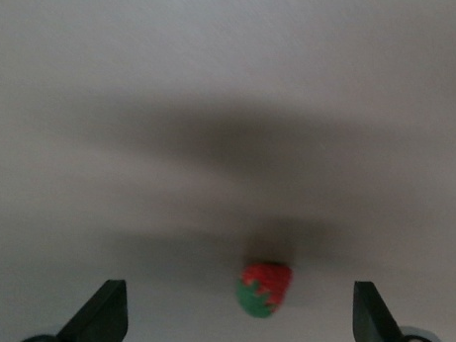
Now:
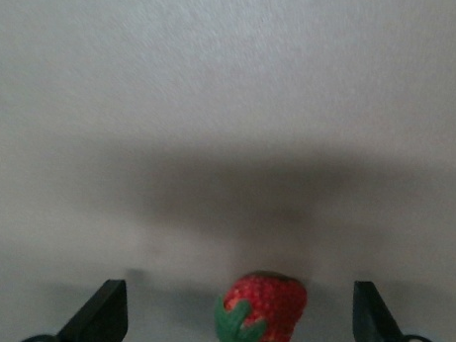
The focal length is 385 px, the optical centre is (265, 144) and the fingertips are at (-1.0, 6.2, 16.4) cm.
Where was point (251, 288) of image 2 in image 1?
[259, 273]
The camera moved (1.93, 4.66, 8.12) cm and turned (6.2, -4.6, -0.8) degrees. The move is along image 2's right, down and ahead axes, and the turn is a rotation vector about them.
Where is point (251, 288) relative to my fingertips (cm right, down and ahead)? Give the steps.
Same point in image 1: (259, 273)
Lens distortion: small
Corrected for the turn = (259, 273) rotated by (-6.2, 4.6, 0.8) degrees = (288, 322)
Parallax in x = 288 - 251 = 37 px
Pixels from centre = 288 - 265 = 23 px
Depth = (focal length · move right - pixels from centre · move ahead) / parallax = (385 · 1.93 - 23 · 8.12) / 37 = (743.05 - 186.76) / 37 = 556.29 / 37 = 15.0 cm
Right of the camera = (x - centre x) · depth / focal length = (251 - 265) · 15.0 / 385 = -0.5 cm
Down from the camera = (y - centre y) · depth / focal length = (288 - 144) · 15.0 / 385 = 5.6 cm
From the fingertips = (right, down, depth) - fingertips = (-0.5, 5.6, 15.0) - (-1.0, 6.2, 16.4) = (0.5, -0.6, -1.4) cm
Between the fingers? yes
